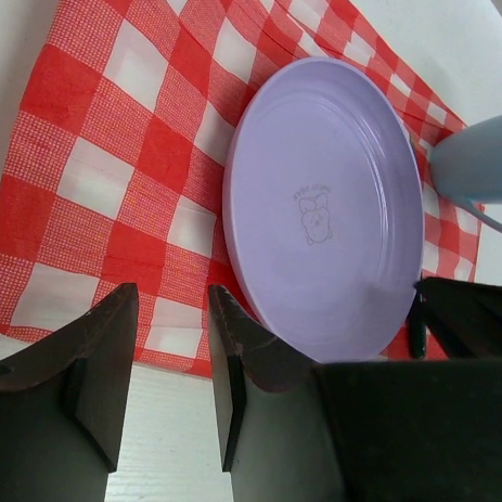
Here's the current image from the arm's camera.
If the gripper visits the light blue mug located at (487, 163) and then comes home, is the outward part of the trip rightward as seen from the wrist camera?
(a) no (b) yes
=> b
If you cut the photo in half but wanted to keep the part of the red-and-white checkered cloth located at (150, 68), which half would you throw away, left or right?
(a) left (b) right
=> b
